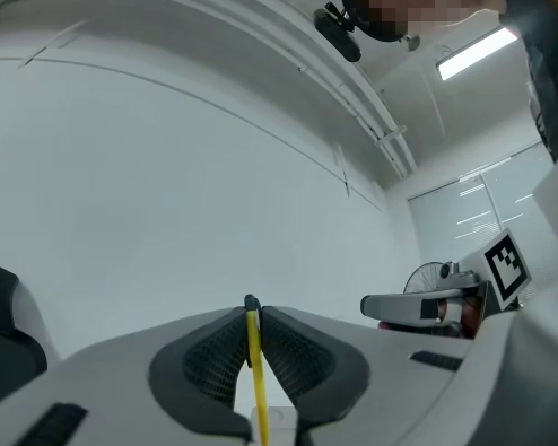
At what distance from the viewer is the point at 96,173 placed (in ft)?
1.188

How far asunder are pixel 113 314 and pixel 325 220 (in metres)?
1.128

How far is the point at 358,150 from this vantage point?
2195 millimetres

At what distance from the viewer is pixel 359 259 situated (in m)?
1.266

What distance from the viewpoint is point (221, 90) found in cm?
87.0

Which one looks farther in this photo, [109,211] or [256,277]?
[256,277]

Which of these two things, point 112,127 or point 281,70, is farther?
point 281,70

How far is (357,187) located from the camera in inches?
65.05

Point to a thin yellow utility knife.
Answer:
[256,384]

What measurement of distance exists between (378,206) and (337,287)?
4.657 ft

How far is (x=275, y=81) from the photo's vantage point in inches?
54.65

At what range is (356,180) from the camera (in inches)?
67.19

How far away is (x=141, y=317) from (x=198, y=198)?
455mm

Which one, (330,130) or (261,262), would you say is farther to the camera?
(330,130)

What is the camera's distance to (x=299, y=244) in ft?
2.879

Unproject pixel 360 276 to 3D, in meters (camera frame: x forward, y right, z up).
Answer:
(1.220, 0.622, -0.392)

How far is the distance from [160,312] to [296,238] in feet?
2.203

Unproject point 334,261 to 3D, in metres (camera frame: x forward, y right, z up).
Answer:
(1.041, 0.349, -0.236)
